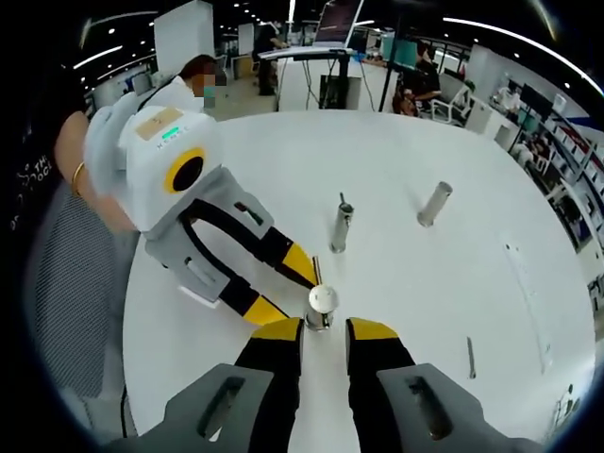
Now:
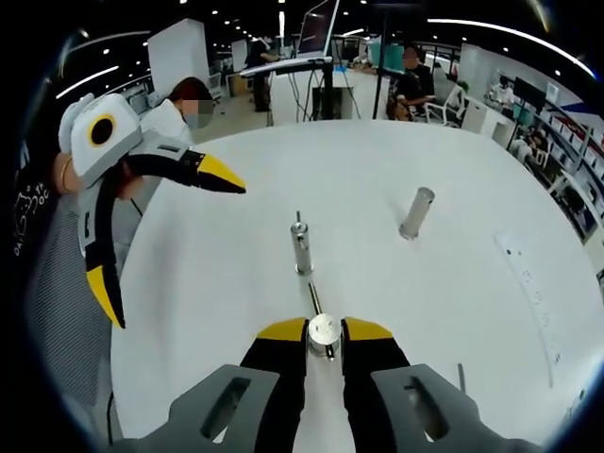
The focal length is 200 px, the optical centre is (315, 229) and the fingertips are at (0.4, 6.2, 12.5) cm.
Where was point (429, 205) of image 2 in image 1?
[446, 198]
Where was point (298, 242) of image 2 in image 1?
[345, 219]
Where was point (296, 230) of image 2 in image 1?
[344, 209]
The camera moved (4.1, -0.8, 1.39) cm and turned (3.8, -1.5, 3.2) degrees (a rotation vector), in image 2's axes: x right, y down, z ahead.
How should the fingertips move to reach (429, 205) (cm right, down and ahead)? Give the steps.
Match in image 1: (446, 198)
Lens distortion: too large to triangulate
Depth ≈ 18.5 cm
Right of the camera ≈ 12.0 cm
Down from the camera ≈ -2.6 cm
Offset = (right, down, depth) - fingertips = (12.0, -2.6, 18.5) - (0.4, 6.2, 12.5) = (11.6, -8.8, 6.0) cm
Between the fingers? no
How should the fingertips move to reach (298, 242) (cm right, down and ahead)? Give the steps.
Match in image 1: (345, 219)
Lens distortion: small
Without the rotation = (345, 219) rotated by (-3.8, 1.5, -3.2) degrees = (350, 230)
Disparity in x = 350 - 298 = 52 px
Pixels from centre = 350 - 315 = 35 px
Depth = (focal length × move right - pixels from centre × move ahead) / disparity = (200 × 4.1 - 35 × 1.39) / 52 = (820 - 48.65) / 52 = 771.35 / 52 = 14.8 cm
Right of the camera = (x - centre x) × depth / focal length = (298 - 315) × 14.8 / 200 = -1.3 cm
Down from the camera = (y - centre y) × depth / focal length = (242 - 229) × 14.8 / 200 = 1.0 cm
Offset = (right, down, depth) - fingertips = (-1.3, 1.0, 14.8) - (0.4, 6.2, 12.5) = (-1.7, -5.2, 2.3) cm
Between the fingers? no
